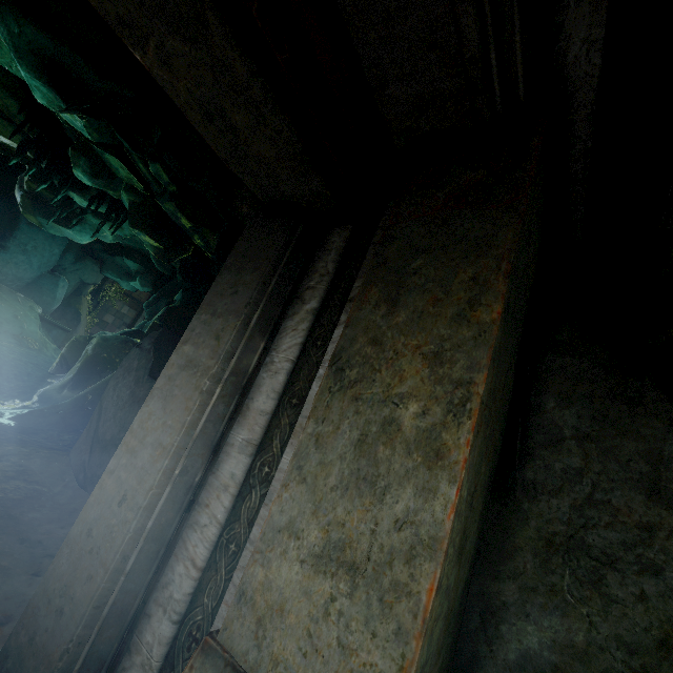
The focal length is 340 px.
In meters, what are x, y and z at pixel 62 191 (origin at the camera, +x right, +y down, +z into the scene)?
(-11.91, -6.29, 14.63)

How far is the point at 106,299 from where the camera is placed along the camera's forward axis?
31578 millimetres

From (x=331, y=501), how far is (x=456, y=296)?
0.85 meters

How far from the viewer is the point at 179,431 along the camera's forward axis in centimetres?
180

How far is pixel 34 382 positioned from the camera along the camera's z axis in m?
11.6

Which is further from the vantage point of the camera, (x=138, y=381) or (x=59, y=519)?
(x=138, y=381)

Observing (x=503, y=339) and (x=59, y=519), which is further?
(x=59, y=519)

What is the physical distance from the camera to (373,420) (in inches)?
46.5

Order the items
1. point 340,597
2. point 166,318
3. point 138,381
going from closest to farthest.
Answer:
point 340,597 < point 138,381 < point 166,318

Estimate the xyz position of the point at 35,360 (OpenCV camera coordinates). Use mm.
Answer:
(-13458, 1057, 15031)

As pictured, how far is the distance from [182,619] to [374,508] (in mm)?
1148

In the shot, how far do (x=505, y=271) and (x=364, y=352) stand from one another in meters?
0.59

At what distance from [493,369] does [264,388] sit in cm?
116

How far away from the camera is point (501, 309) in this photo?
1157 mm

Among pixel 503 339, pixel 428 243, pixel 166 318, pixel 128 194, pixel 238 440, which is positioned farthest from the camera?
pixel 166 318

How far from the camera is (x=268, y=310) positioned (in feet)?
6.98

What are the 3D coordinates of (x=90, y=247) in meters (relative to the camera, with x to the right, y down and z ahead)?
(-18.04, -6.53, 24.72)

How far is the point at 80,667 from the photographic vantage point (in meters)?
1.50

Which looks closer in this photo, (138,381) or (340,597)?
(340,597)

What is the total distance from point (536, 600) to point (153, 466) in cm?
208

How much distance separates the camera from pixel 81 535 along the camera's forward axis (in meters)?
1.78

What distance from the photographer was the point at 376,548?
99 cm

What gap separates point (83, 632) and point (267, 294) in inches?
72.9
